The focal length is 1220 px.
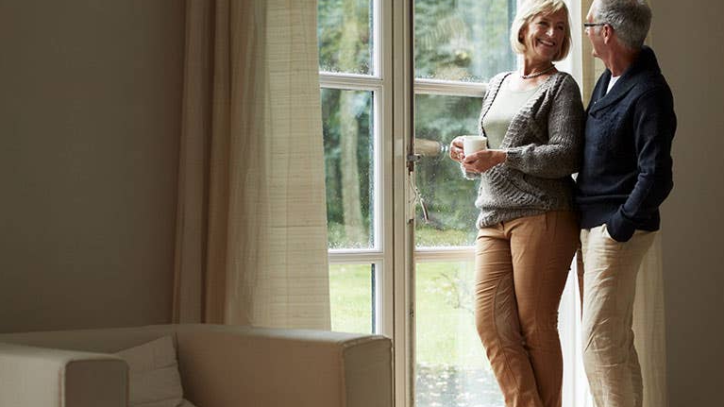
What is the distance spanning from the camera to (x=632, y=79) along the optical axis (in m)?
3.93

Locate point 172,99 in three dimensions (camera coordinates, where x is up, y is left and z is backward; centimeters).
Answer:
(31, 57, -374)

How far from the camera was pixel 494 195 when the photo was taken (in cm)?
410

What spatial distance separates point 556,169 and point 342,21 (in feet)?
2.88

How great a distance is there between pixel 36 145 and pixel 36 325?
0.50 meters

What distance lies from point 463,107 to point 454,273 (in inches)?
24.0

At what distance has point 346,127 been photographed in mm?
4126

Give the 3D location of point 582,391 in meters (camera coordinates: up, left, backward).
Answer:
(-0.71, -0.84, -4.55)

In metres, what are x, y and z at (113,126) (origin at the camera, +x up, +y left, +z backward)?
(0.22, 0.72, -3.62)

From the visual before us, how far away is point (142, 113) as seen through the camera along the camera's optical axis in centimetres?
368

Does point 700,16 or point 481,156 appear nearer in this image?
point 481,156

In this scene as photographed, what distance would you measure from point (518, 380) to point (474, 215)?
2.34ft

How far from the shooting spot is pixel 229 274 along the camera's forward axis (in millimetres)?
3606

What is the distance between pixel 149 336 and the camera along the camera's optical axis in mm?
3257

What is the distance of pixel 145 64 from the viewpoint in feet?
12.1

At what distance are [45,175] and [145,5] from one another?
0.60m

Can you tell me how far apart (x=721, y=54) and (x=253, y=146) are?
2442 mm

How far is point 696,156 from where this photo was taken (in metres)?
5.05

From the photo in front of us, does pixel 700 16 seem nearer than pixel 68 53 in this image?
No

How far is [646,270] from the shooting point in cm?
456
